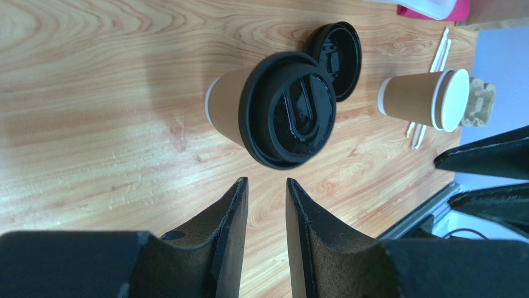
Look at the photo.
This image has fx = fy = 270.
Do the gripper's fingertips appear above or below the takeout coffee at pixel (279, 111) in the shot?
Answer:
below
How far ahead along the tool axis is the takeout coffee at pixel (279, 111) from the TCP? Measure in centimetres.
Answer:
5.7
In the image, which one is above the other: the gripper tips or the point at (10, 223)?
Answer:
the gripper tips
